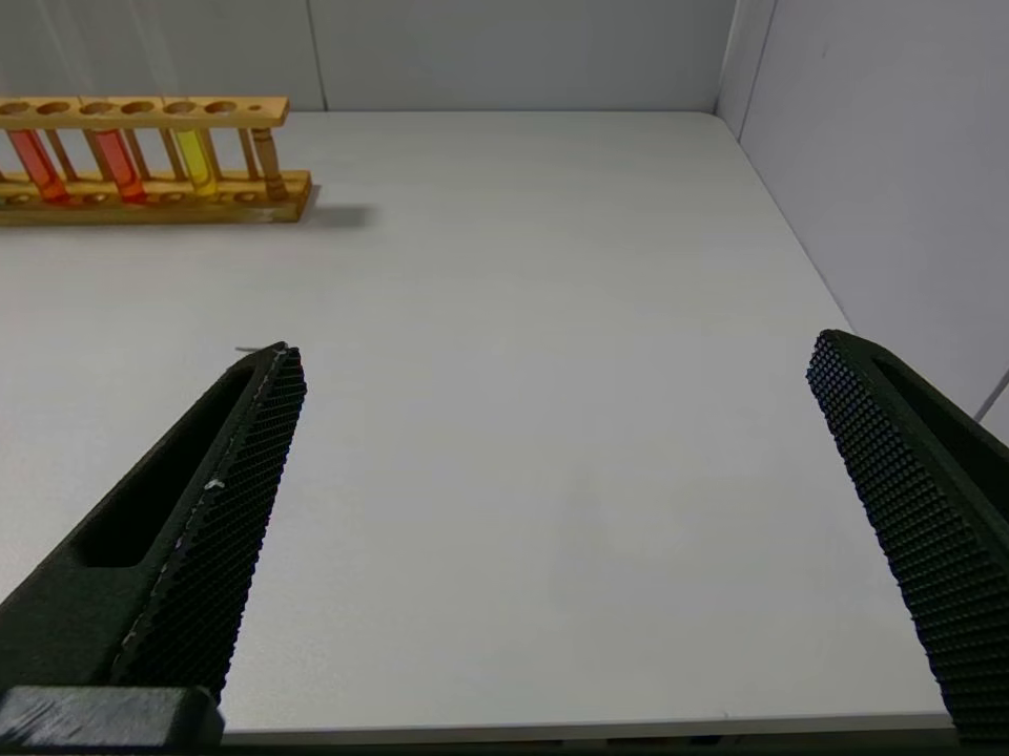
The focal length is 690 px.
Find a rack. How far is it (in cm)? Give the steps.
Pixel: (88, 190)
Edge pixels: (69, 98), (69, 224)
Apparent size = 224 - 98 = 126 px
Real size: about 9.4 cm
Distance from the camera = focal length * real size / apparent size = 690 * 9.4 / 126 = 51.5 cm
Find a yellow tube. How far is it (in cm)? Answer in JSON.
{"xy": [194, 159], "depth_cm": 56.4}
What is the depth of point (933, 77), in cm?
42.1
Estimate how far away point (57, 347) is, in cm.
40.4
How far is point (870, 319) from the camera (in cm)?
47.9
